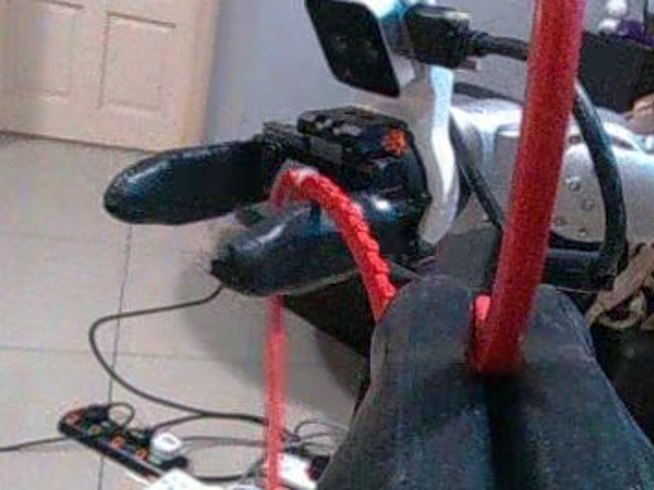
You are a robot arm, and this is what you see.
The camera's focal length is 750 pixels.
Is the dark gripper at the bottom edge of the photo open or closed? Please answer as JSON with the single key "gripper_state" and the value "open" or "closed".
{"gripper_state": "closed"}

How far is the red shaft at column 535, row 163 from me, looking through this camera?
Approx. 0.062 m

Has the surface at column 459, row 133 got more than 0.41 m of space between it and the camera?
Nope

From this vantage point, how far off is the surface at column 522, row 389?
Approx. 0.070 m

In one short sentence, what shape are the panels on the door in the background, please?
The door panels are rectangular.

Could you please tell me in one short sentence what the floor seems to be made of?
The floor seems to be made of pale tiles.

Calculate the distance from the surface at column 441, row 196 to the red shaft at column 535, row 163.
Approx. 0.233 m

